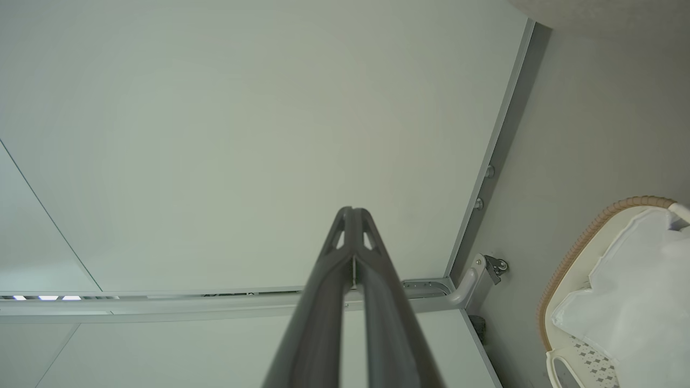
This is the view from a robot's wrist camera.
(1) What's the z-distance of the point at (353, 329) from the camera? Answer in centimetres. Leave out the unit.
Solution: 75.2
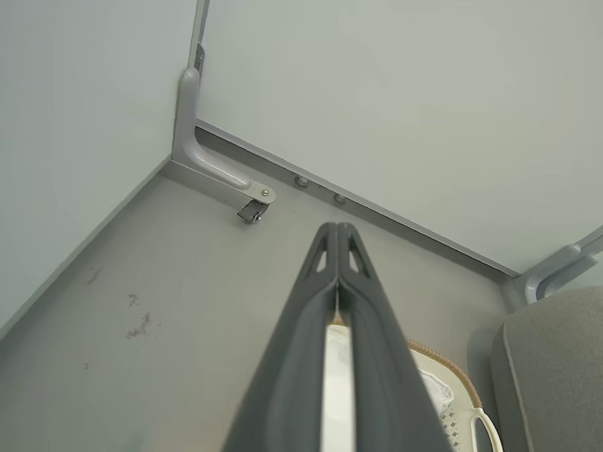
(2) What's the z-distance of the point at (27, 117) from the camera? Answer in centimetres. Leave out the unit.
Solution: 26.1
